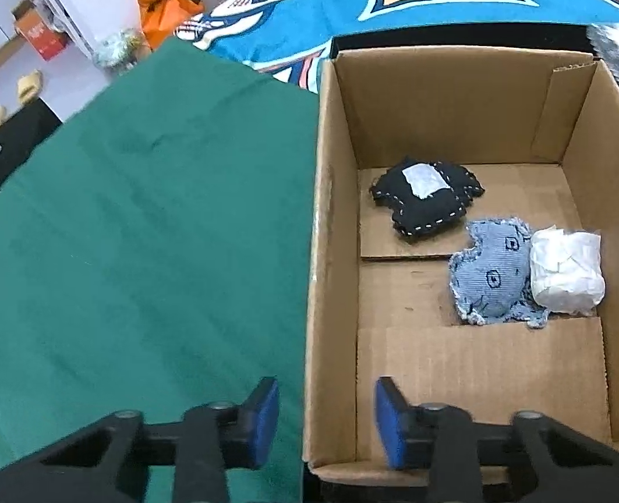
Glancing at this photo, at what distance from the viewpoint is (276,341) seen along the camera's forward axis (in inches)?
9.45

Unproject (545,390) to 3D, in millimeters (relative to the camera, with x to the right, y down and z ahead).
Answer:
(113, 66, 178)

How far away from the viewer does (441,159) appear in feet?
0.81

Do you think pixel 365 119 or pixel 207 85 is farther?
pixel 207 85

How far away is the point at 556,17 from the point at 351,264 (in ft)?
1.07

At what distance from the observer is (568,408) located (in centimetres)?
17.2

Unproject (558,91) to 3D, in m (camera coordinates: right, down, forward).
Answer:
(0.127, -0.086, 0.188)

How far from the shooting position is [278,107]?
12.98 inches

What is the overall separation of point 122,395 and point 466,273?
21.7cm

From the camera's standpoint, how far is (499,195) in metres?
0.23

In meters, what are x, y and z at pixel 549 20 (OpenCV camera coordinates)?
(0.216, -0.218, 0.312)

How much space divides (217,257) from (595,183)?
0.23 m

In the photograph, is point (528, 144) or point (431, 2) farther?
point (431, 2)

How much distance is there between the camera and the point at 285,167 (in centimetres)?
29.8

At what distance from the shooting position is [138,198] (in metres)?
0.33

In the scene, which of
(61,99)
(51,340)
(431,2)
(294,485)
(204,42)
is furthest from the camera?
(61,99)

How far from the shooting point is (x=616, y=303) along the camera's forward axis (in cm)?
17.0

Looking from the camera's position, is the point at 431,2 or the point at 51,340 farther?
the point at 431,2

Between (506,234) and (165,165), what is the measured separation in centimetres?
25.9

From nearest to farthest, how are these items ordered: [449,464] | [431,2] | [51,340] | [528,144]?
[449,464] → [528,144] → [51,340] → [431,2]

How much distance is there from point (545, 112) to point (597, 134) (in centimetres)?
3.3

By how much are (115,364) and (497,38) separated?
36.2 centimetres

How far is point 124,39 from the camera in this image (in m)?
1.01
